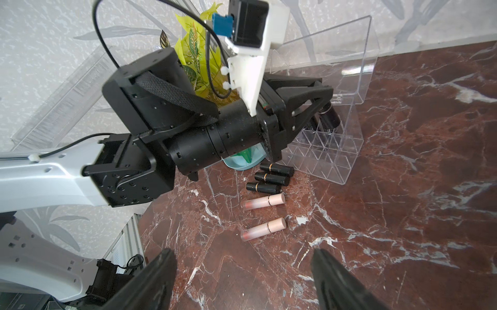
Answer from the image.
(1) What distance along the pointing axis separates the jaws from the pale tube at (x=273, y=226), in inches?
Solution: 6.5
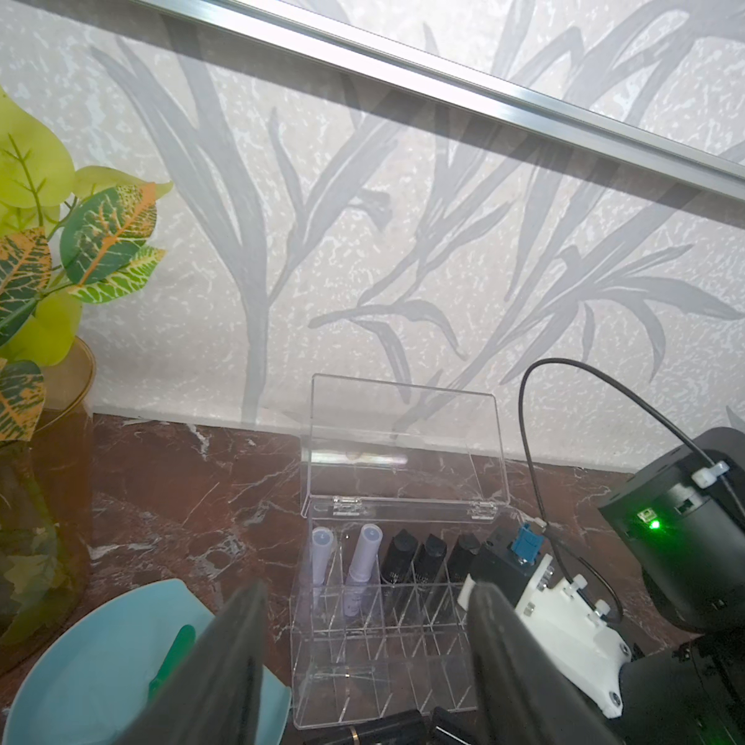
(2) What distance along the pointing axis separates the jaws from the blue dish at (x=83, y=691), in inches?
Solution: 3.3
